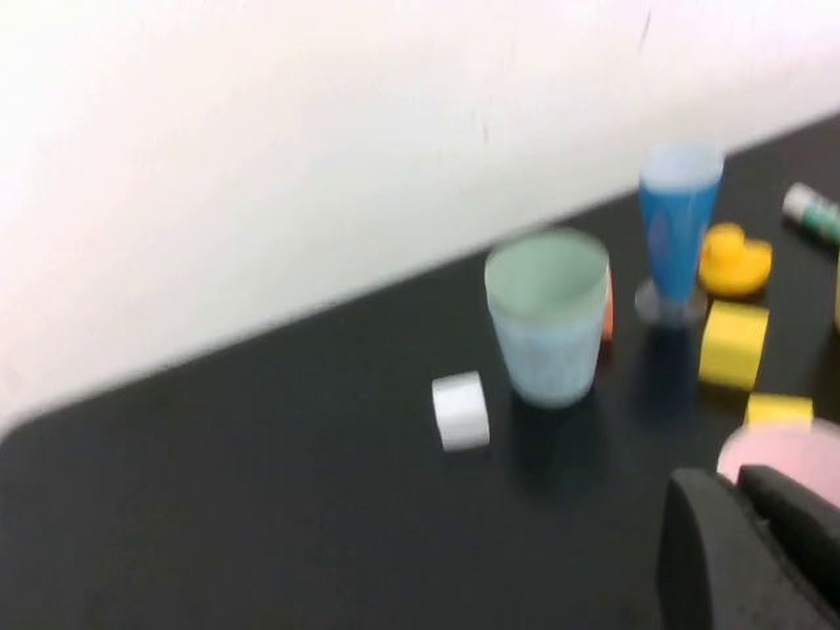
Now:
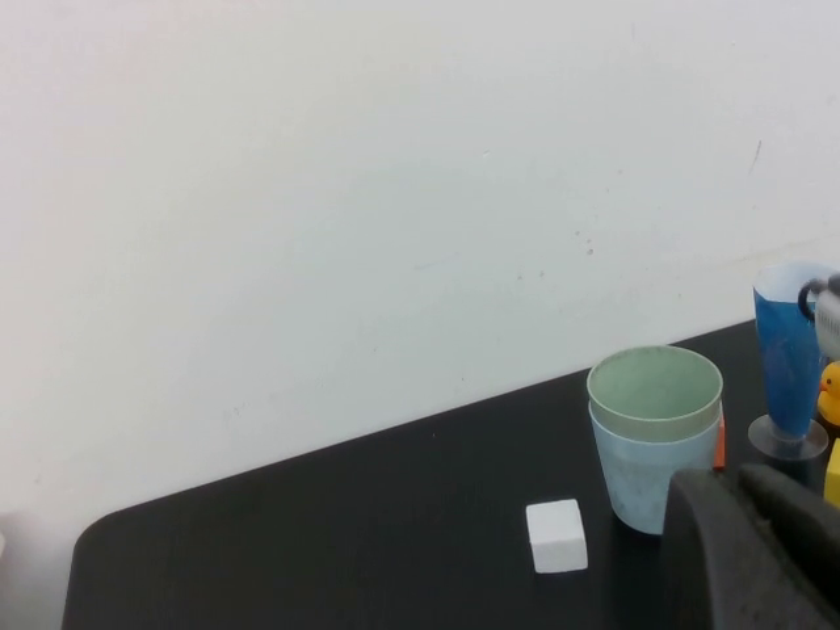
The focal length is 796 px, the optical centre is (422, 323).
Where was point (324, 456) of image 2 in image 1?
[234, 349]
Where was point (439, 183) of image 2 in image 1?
[326, 68]
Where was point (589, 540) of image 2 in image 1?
[491, 411]
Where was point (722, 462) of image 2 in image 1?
[610, 330]
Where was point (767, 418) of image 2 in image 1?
[651, 285]
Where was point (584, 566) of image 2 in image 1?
[488, 440]
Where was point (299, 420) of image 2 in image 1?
[205, 317]
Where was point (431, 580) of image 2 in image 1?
[348, 465]
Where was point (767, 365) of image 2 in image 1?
[650, 241]
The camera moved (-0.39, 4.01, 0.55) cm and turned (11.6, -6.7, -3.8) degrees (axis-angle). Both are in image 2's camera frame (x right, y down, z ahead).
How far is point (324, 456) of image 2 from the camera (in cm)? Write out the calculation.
In image 1: (234, 349)
Lens distortion: small
Without the rotation = (234, 349) rotated by (-11.6, 6.7, 3.8) degrees = (320, 502)
Parallax in y = 502 - 456 = 46 px
Pixels from centre = 502 - 323 = 179 px
Depth = (focal length * move down - pixels from centre * move ahead) / parallax = (796 * 4.01 - 179 * 0.55) / 46 = (3191.96 - 98.45) / 46 = 3093.51 / 46 = 67.3 cm
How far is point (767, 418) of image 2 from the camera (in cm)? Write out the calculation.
In image 1: (651, 285)
Lens distortion: small
Without the rotation = (651, 285) rotated by (-11.6, 6.7, 3.8) degrees = (756, 469)
Parallax in y = 469 - 418 = 51 px
Pixels from centre = 469 - 323 = 146 px
Depth = (focal length * move down - pixels from centre * move ahead) / parallax = (796 * 4.01 - 146 * 0.55) / 51 = (3191.96 - 80.3) / 51 = 3111.66 / 51 = 61.0 cm
